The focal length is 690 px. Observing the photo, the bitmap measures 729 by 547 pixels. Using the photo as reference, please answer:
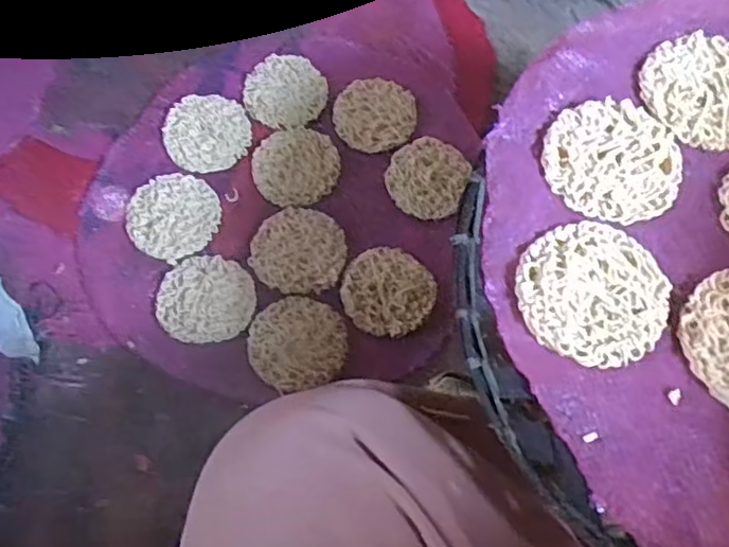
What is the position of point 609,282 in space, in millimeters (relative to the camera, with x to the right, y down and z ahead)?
(125, 5, 350)

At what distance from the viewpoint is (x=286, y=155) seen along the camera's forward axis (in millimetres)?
595

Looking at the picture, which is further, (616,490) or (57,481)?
(57,481)

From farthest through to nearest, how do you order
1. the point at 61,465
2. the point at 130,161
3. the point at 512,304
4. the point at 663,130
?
the point at 130,161 → the point at 61,465 → the point at 663,130 → the point at 512,304

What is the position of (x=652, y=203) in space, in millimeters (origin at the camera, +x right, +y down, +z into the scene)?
(155, -38, 370)

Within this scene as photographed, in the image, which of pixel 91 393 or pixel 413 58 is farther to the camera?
pixel 413 58

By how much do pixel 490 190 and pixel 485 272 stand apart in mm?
49

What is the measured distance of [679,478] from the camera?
0.31 m

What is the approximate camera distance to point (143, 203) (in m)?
0.57

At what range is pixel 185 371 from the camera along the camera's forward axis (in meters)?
0.53

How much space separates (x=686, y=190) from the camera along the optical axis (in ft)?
1.25

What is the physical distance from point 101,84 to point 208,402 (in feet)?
0.99

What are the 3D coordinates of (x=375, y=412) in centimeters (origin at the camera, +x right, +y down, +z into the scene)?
(0.6, 7.2, 35.5)

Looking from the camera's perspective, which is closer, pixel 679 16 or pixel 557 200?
pixel 557 200

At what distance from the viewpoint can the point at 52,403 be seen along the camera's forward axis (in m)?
0.52

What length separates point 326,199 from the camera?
589mm

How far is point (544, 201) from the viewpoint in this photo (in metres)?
0.38

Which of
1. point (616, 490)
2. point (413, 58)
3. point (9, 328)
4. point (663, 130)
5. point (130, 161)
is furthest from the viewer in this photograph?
point (413, 58)

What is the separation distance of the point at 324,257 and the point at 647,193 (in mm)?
271

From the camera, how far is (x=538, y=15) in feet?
2.24

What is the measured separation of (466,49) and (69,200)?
0.39 metres

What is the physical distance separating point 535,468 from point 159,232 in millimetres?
368

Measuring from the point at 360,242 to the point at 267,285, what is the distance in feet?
0.28
